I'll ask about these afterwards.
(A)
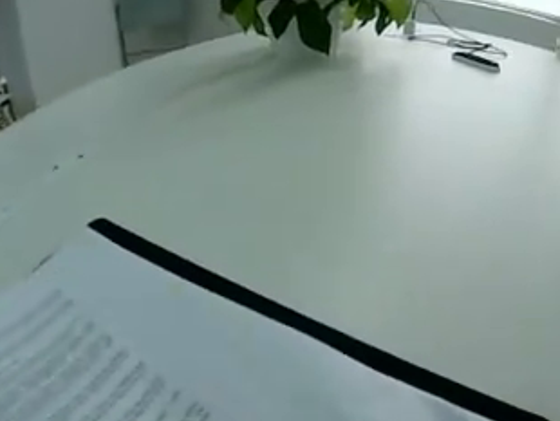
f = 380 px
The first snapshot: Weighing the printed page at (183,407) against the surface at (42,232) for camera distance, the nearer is the printed page at (183,407).
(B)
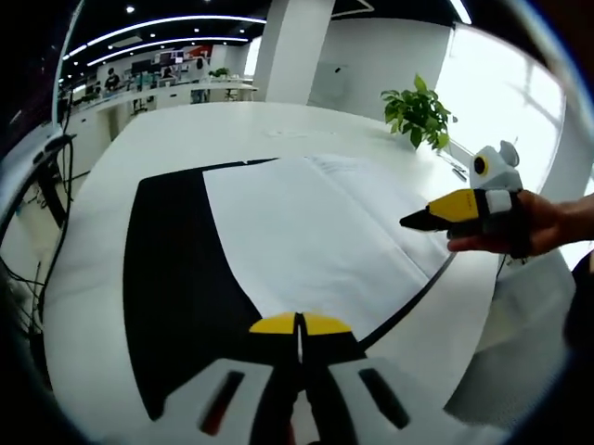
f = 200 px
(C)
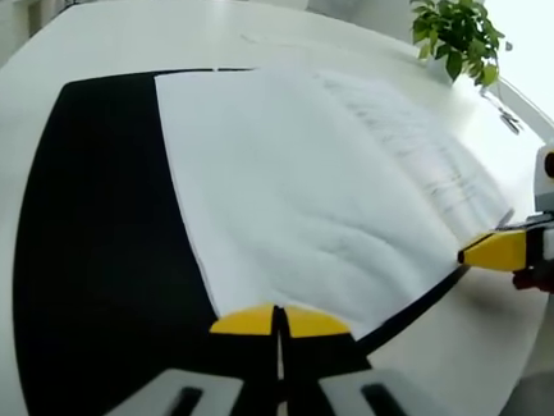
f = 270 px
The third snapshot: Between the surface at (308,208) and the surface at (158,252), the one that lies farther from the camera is the surface at (308,208).
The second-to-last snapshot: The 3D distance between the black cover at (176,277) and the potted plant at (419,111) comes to 1.008 meters.
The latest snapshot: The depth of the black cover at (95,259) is 0.116 meters.
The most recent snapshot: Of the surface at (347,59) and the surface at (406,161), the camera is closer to the surface at (406,161).
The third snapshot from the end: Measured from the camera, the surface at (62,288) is 0.205 meters away.
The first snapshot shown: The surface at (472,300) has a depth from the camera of 0.169 meters.
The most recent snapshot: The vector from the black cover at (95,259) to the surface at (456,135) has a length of 0.488 meters.
